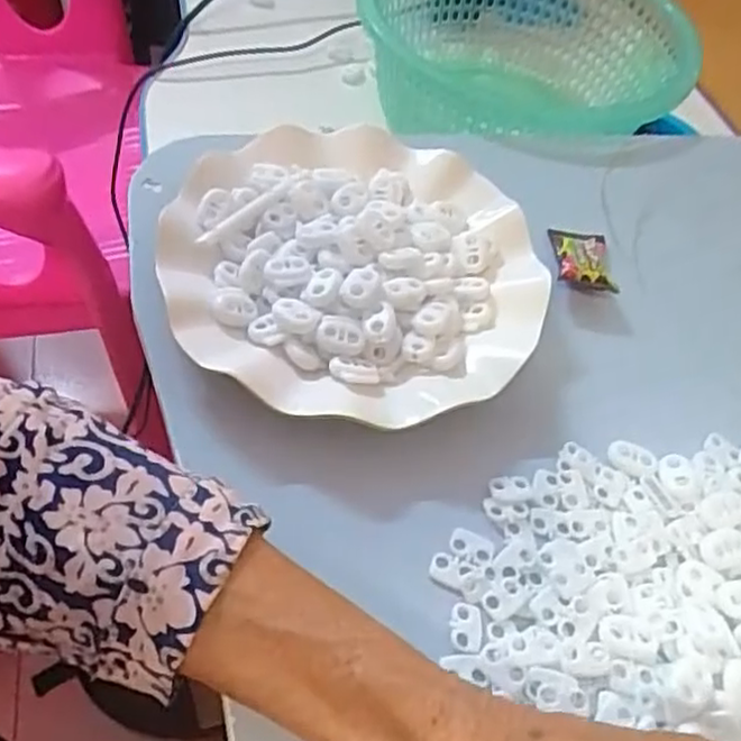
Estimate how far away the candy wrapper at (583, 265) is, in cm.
40.7
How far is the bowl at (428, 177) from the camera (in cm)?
37.7
